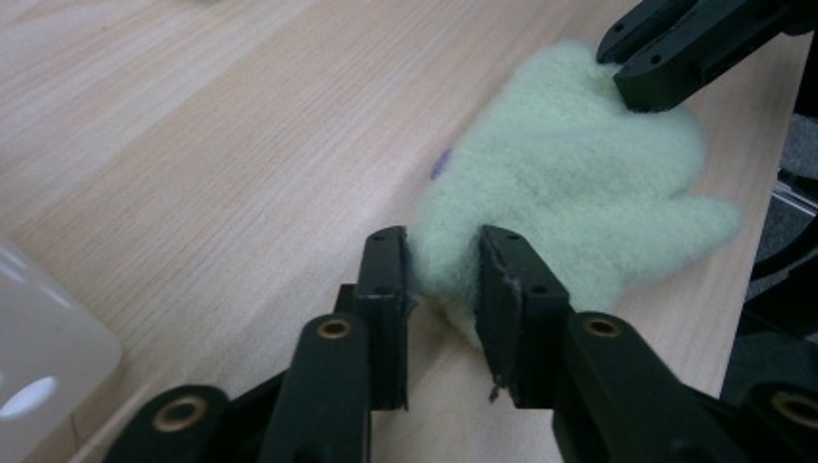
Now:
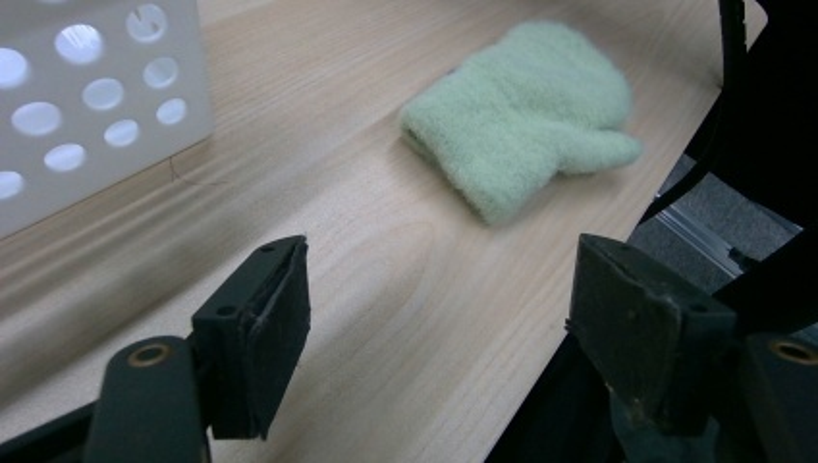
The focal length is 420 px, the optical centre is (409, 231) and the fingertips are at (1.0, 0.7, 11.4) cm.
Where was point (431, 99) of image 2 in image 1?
[429, 232]
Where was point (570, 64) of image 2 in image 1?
[610, 106]
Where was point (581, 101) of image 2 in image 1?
[640, 165]
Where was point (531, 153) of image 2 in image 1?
[574, 277]
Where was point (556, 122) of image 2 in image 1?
[609, 206]
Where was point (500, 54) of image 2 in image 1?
[507, 125]
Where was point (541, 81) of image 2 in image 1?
[579, 152]
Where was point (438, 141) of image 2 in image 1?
[446, 295]
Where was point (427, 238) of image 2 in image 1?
[459, 434]
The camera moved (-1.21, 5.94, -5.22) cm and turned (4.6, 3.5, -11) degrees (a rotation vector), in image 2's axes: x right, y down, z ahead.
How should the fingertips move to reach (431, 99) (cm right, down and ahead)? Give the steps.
In image 1: (429, 232)
Lens distortion: small
Corrected for the turn = (429, 232) rotated by (-4.6, -3.5, 11) degrees = (400, 267)
Parallax in y = 267 - 99 = 168 px
Pixels from centre = 267 - 231 = 36 px
Depth = (focal length · move down - pixels from centre · move ahead) / parallax = (420 · 5.94 - 36 · (-5.22)) / 168 = (2494.8 - (-187.92)) / 168 = 2682.72 / 168 = 16.0 cm
Right of the camera = (x - centre x) · depth / focal length = (431 - 409) · 16.0 / 420 = 0.8 cm
Down from the camera = (y - centre y) · depth / focal length = (99 - 231) · 16.0 / 420 = -5.0 cm
From the fingertips = (right, down, depth) - fingertips = (0.8, -5.0, 16.0) - (1.0, 0.7, 11.4) = (-0.2, -5.7, 4.6) cm
Would closing now pinch that exact spot? no
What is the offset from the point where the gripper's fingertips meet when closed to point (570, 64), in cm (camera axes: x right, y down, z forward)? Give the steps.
In image 1: (610, 106)
Lens distortion: small
Corrected for the turn = (610, 106) rotated by (-4.6, -3.5, 11) degrees = (592, 181)
Parallax in y = 181 - 64 = 117 px
Pixels from centre = 181 - 231 = -50 px
Depth = (focal length · move down - pixels from centre · move ahead) / parallax = (420 · 5.94 - (-50) · (-5.22)) / 117 = (2494.8 - 261) / 117 = 2233.8 / 117 = 19.1 cm
Right of the camera = (x - centre x) · depth / focal length = (570 - 409) · 19.1 / 420 = 7.3 cm
Down from the camera = (y - centre y) · depth / focal length = (64 - 231) · 19.1 / 420 = -7.6 cm
From the fingertips = (right, down, depth) - fingertips = (7.3, -7.6, 19.1) - (1.0, 0.7, 11.4) = (6.3, -8.3, 7.7) cm
Would closing now pinch that exact spot? no
